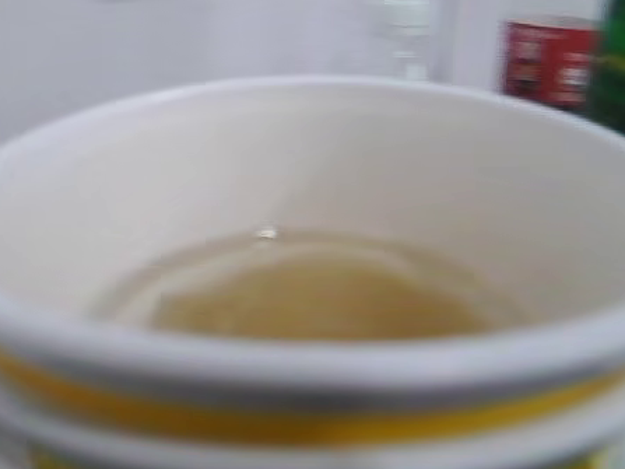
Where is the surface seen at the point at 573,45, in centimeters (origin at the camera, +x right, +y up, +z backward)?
(15.3, 11.0, -40.7)

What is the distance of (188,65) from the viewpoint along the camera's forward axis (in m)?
0.434

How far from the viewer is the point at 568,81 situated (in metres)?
0.413

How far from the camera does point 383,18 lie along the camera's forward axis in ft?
1.590

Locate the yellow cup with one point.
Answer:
(323, 466)

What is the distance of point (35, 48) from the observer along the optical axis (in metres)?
0.389

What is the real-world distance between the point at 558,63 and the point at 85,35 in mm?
280

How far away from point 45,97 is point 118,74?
1.76 inches

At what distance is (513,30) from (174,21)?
0.210 m

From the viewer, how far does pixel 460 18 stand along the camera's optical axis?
522 mm

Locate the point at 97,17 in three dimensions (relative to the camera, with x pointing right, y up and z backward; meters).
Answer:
(-0.126, 0.127, -0.398)

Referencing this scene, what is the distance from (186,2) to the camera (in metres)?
0.418

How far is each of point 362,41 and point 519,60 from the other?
0.110 m

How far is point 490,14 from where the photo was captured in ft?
1.735

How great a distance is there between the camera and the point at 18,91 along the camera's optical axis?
0.393 m
